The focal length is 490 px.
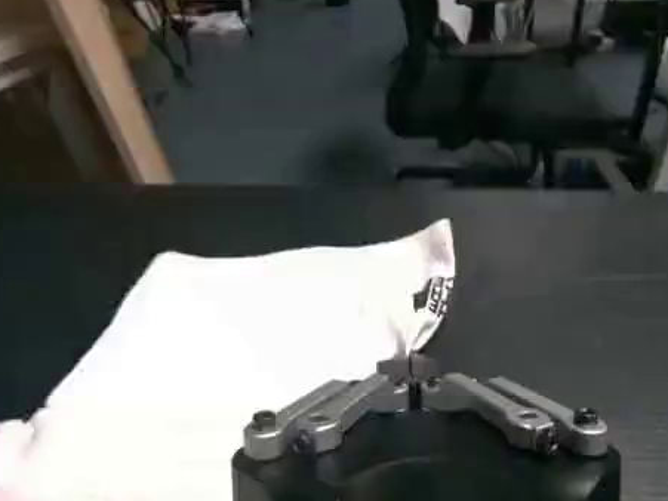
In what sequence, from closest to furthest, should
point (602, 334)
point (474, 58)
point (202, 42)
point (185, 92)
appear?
point (602, 334) < point (474, 58) < point (185, 92) < point (202, 42)

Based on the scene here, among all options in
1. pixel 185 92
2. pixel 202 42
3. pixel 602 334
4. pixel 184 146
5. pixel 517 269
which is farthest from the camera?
pixel 202 42

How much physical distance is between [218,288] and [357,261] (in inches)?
3.13

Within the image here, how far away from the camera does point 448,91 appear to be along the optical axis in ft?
3.965

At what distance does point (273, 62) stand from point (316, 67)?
35.6cm

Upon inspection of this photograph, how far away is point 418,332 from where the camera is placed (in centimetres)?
23.3

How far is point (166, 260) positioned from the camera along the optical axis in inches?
12.00

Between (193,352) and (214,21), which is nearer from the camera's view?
(193,352)

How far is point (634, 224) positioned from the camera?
0.280 meters

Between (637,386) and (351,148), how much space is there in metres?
2.209

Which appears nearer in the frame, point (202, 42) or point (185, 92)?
point (185, 92)

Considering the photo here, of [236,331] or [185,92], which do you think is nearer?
[236,331]

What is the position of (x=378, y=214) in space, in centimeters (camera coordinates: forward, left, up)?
(32.3, -3.0, 2.4)

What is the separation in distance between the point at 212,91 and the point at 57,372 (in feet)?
10.281

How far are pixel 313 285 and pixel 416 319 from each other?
63 millimetres

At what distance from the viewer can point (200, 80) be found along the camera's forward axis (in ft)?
10.826

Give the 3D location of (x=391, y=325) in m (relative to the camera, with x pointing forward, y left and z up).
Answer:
(0.240, -0.029, -0.037)

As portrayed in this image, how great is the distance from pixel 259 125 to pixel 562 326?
8.471 ft

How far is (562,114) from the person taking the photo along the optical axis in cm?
123.8

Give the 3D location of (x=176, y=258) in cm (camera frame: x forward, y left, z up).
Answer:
(30.5, 9.4, -0.5)

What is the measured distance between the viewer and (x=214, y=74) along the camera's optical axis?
3365 millimetres

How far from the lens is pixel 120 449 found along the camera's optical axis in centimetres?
20.7

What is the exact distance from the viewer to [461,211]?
12.40 inches
